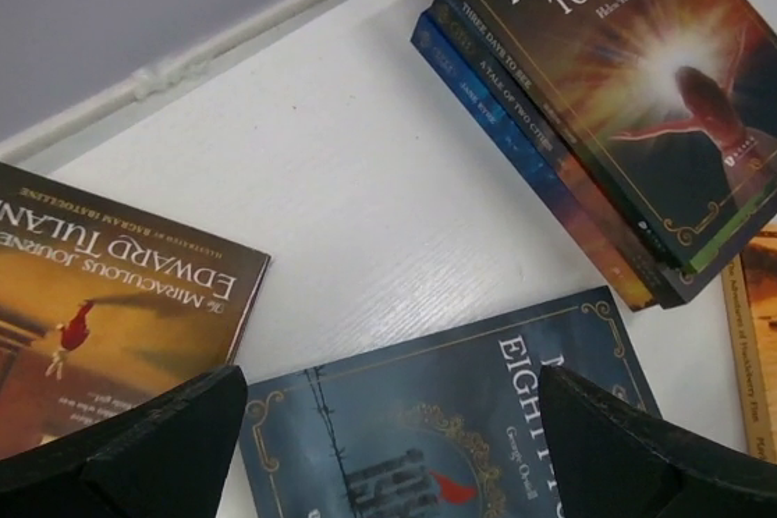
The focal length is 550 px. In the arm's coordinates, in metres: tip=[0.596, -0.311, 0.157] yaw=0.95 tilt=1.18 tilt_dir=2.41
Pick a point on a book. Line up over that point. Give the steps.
Book: pixel (398, 467)
Going straight down, the gripper lands at: (341, 412)
Error right in the image: about 0.027 m
Error up in the image: about -0.024 m
Image right, in the arm's axes = (cos(yaw), sin(yaw)) = (cos(0.95), sin(0.95)) = (0.582, 0.813)
Image up, in the arm's axes = (-sin(yaw), cos(yaw)) = (-0.813, 0.582)
Move = error right * image right + error up * image up = 0.027 * (0.582, 0.813) + (-0.024) * (-0.813, 0.582) = (0.035, 0.008) m
Target = tip + move = (0.596, -0.311) + (0.035, 0.008) = (0.631, -0.303) m
Distance to move = sqrt(0.035^2 + 0.008^2) = 0.036 m
Lined up to begin with (within 0.02 m)? 0.036 >= 0.02, so no
